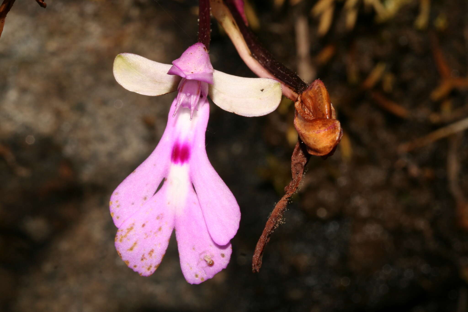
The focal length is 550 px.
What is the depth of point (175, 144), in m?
0.07
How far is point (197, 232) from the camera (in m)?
0.07
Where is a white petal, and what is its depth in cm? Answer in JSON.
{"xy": [245, 94], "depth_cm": 6.4}
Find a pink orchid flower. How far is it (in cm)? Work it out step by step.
Location: (183, 166)
Opposite edges: (149, 275), (200, 43)
Size in the image = sqrt((200 - 149)^2 + (275 - 43)^2) = 238 px
True size: about 2.9 cm
Depth = focal length * true size / size in the image = 550 * 2.9 / 238 = 6.7 cm
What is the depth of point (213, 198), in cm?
6.7
